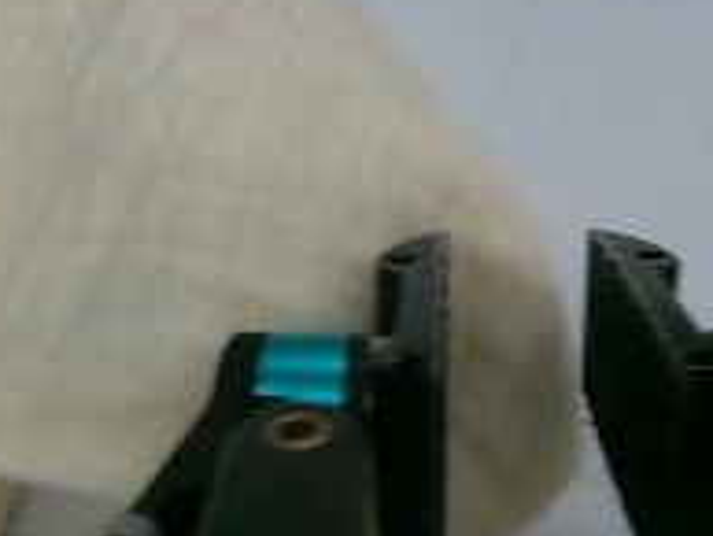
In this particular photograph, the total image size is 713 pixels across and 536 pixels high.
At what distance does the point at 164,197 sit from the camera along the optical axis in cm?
13.3

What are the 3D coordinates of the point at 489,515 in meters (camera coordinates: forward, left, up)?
(0.115, -0.019, -0.036)

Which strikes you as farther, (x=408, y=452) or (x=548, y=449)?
(x=548, y=449)

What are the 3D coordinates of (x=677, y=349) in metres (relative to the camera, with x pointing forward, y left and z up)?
(0.072, -0.030, -0.008)

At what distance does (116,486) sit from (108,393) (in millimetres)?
13

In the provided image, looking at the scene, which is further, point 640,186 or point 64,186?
point 640,186

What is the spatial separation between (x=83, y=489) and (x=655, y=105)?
13.8 centimetres

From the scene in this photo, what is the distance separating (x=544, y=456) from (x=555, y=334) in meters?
0.02

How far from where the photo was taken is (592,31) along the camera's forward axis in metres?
0.19

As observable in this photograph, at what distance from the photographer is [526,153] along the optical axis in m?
0.17

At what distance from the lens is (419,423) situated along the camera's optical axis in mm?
74

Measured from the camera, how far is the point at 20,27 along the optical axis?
0.16 meters

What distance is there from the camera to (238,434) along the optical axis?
7.0 cm

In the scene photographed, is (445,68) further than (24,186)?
Yes

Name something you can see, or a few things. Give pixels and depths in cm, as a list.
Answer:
- cloth (24, 164): 14.3 cm

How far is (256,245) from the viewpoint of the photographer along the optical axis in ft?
0.41

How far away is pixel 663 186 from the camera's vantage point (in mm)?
164

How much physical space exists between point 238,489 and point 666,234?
4.78 inches
